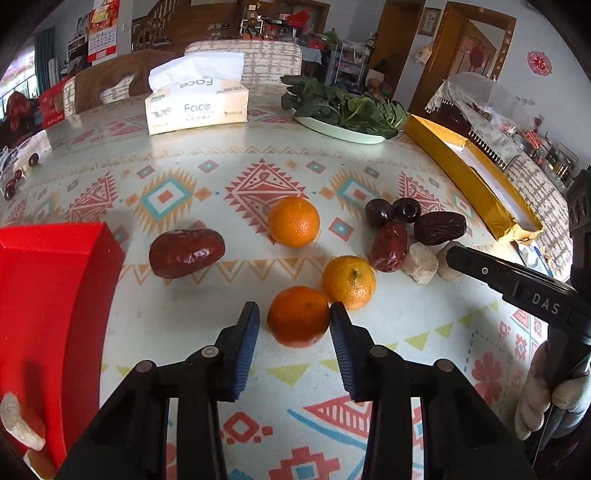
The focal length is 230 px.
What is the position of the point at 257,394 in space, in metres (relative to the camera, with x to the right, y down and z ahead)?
(-0.020, 0.078, 0.102)

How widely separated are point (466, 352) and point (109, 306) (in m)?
0.264

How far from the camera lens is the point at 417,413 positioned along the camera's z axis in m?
0.101

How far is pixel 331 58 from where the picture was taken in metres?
2.703

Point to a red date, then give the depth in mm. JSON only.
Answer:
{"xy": [187, 253], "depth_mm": 119}

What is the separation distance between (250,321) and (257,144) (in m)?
0.216

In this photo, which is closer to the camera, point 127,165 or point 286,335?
point 286,335

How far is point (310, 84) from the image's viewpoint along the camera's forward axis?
0.290 metres

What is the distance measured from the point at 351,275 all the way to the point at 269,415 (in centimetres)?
9.0

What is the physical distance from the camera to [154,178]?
186 millimetres

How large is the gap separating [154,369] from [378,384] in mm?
78

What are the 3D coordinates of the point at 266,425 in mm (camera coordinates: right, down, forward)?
(-15, 92, 91)

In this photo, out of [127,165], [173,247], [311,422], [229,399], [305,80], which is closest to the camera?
[229,399]

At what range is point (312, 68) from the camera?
7.424 feet

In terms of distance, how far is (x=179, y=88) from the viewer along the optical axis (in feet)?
0.689

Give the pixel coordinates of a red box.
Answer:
(47, 295)

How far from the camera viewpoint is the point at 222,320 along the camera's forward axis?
12.4 cm

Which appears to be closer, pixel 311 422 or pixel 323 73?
pixel 311 422

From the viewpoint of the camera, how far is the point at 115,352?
0.094 meters

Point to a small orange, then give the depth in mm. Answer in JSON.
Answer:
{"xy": [298, 316], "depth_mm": 104}
